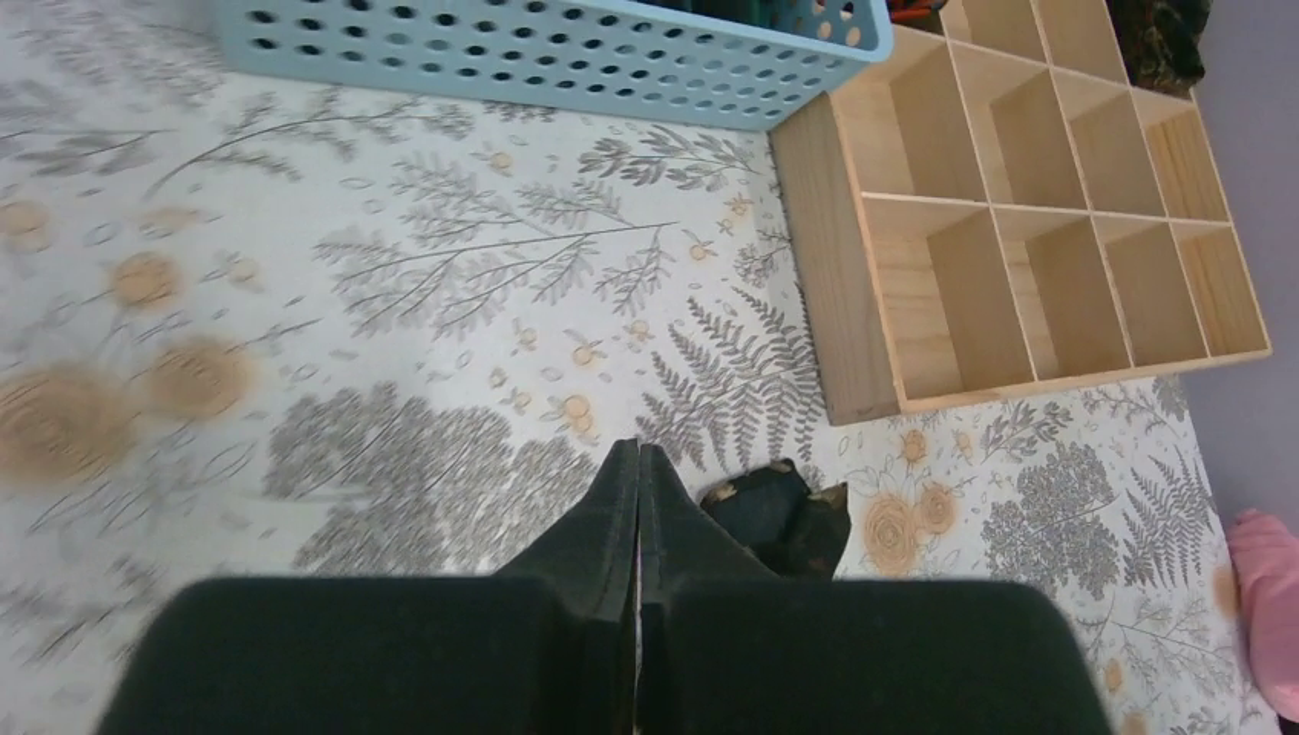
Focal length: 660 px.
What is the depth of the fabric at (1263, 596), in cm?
50.9
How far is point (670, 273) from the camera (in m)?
0.330
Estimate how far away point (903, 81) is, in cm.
42.7
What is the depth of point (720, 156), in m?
0.361
